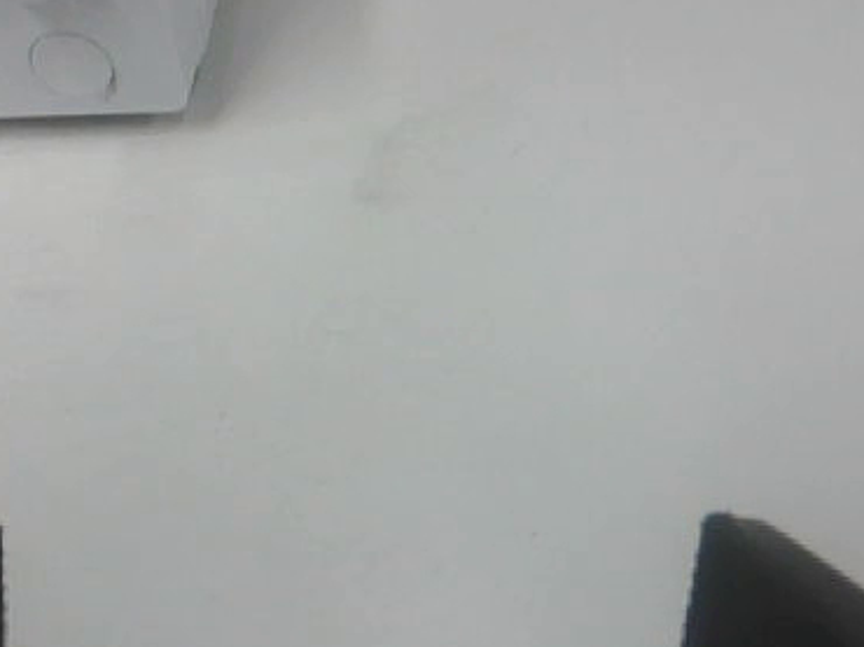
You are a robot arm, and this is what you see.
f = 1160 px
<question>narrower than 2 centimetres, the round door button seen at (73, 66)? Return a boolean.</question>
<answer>false</answer>
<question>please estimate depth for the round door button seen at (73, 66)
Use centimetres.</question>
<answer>50.5 centimetres</answer>
